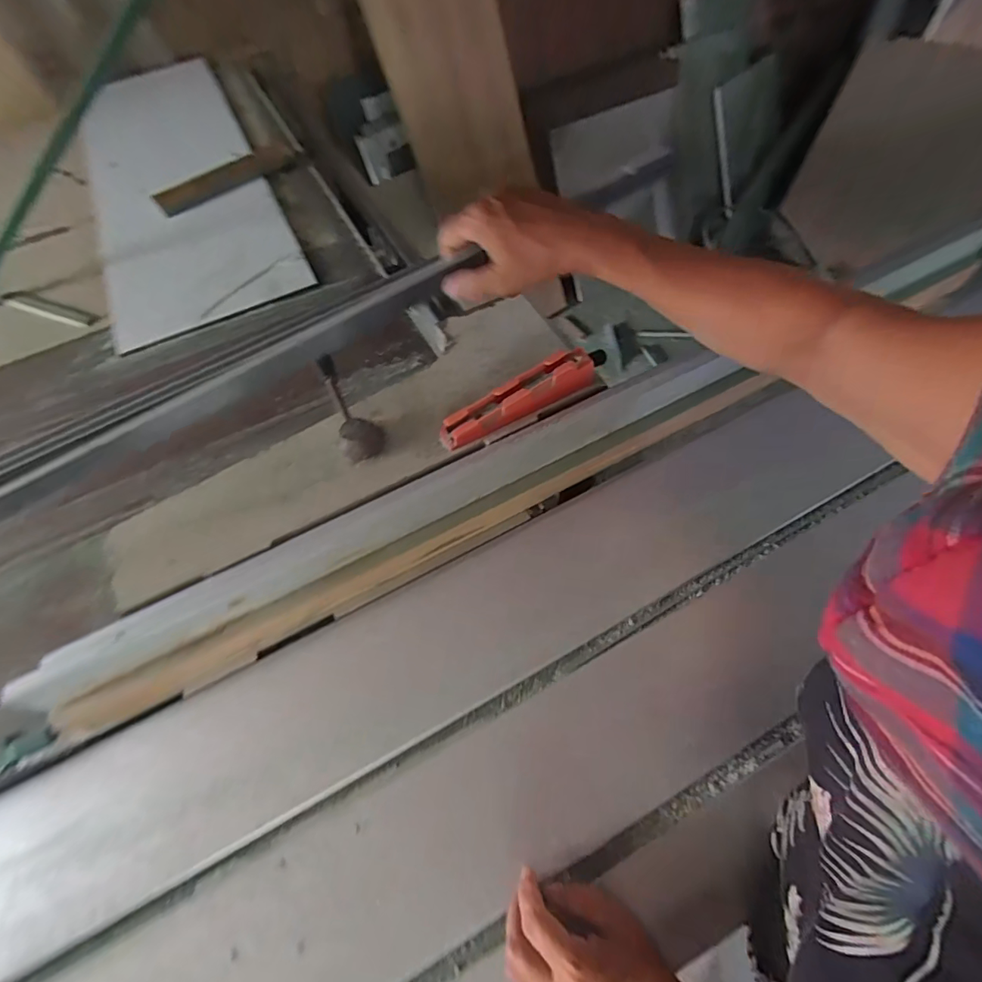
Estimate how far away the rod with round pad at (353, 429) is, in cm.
58.6
